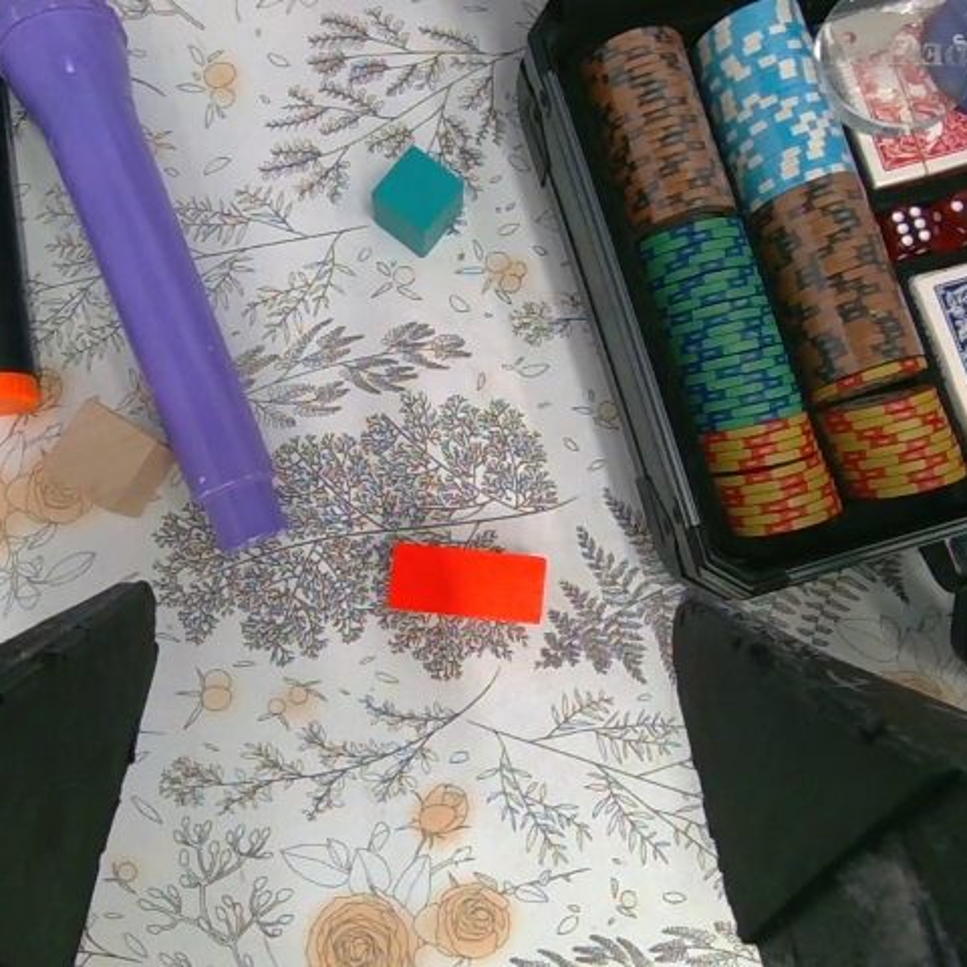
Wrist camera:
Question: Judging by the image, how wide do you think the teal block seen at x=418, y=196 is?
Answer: Around 2.9 cm, I'd say.

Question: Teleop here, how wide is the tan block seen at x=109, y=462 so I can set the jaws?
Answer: Looks like 3.7 cm.

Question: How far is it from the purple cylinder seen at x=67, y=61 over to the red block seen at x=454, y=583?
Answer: About 22.9 cm.

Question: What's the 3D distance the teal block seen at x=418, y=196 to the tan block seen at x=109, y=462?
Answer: About 14.5 cm.

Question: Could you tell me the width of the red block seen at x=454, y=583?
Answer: Approximately 2.3 cm.

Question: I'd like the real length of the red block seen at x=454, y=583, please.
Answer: Somewhere around 5.4 cm.

